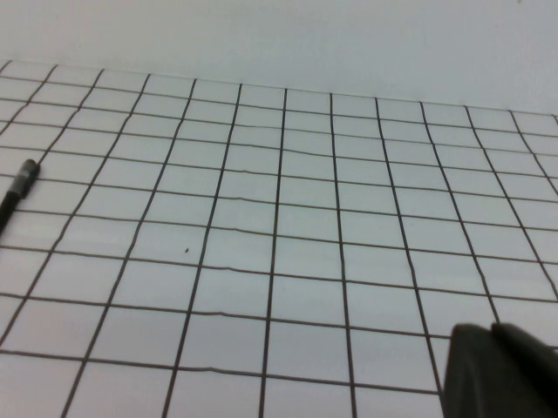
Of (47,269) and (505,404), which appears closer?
(505,404)

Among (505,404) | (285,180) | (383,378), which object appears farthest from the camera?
(285,180)

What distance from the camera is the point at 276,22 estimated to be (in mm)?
593

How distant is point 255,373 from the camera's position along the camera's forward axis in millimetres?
333

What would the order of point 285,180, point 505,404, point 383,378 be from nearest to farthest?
point 505,404 → point 383,378 → point 285,180

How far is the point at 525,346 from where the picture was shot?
0.335 feet

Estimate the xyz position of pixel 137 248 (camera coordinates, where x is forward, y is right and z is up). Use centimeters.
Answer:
(40.7, -10.7, -2.1)

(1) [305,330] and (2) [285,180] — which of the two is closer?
(1) [305,330]

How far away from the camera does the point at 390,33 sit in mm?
597

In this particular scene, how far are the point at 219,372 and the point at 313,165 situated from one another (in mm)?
255

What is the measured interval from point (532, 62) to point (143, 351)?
21.20 inches

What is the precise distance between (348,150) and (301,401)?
0.30 m

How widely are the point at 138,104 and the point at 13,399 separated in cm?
35.8

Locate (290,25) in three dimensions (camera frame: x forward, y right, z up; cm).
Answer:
(59.5, 1.5, 21.9)

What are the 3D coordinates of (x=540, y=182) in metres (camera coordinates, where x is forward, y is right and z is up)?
(0.547, 0.269, 0.040)

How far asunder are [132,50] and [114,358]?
41.3 cm

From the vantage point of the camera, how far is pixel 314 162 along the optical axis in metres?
0.53

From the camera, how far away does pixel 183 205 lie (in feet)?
1.48

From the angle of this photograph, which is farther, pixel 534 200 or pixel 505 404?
pixel 534 200

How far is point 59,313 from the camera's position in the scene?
35.2 centimetres

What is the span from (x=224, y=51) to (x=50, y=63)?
208 mm

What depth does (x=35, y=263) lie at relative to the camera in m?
0.38

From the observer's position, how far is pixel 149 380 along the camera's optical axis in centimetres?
32.1
